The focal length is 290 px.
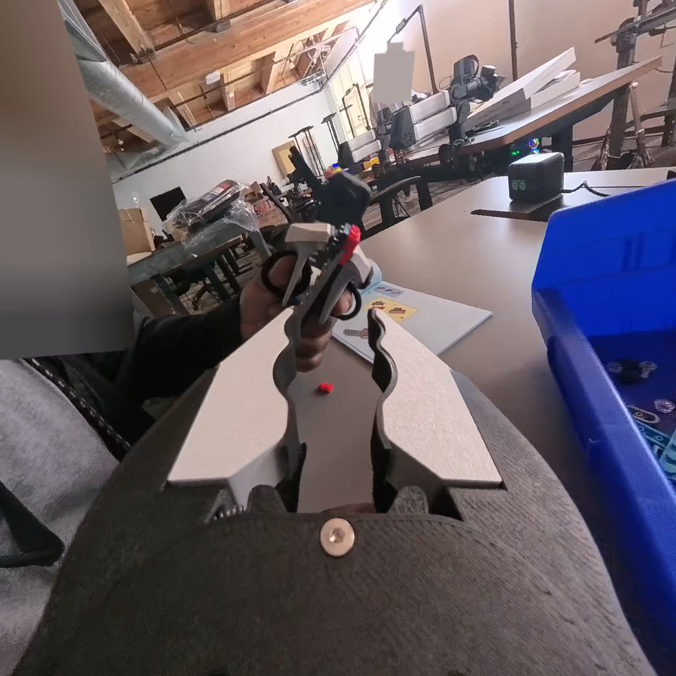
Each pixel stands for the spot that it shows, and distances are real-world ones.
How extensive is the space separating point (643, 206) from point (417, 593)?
254 millimetres

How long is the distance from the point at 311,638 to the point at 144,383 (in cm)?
40.5

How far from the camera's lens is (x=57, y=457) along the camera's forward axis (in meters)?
0.23

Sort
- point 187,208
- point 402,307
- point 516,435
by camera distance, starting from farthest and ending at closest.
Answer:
point 187,208 > point 402,307 > point 516,435

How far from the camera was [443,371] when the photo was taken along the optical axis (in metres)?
0.10

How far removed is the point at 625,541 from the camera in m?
0.11

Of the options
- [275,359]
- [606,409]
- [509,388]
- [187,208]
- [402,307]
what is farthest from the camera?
[187,208]

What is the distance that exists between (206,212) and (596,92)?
1.73 meters

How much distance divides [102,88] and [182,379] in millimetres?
4617

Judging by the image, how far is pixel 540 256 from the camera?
0.21m

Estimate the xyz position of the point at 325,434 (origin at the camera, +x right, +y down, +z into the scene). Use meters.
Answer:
(-0.011, 0.085, 0.254)

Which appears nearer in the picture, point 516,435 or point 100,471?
point 516,435

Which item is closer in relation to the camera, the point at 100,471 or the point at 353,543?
the point at 353,543

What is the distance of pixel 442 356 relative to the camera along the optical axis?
0.28 meters

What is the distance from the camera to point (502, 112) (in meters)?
1.34

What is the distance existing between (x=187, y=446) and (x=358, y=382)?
0.23 m

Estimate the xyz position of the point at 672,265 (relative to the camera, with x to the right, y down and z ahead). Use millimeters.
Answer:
(220, -47, 189)

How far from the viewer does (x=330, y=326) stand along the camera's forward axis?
0.25 metres

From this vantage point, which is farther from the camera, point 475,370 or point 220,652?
point 475,370

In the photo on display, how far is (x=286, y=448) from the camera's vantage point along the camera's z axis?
71 millimetres

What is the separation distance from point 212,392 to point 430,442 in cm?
6.2

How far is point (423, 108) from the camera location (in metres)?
1.09

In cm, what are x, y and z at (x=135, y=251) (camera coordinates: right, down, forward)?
(-161.4, -68.5, 231.5)
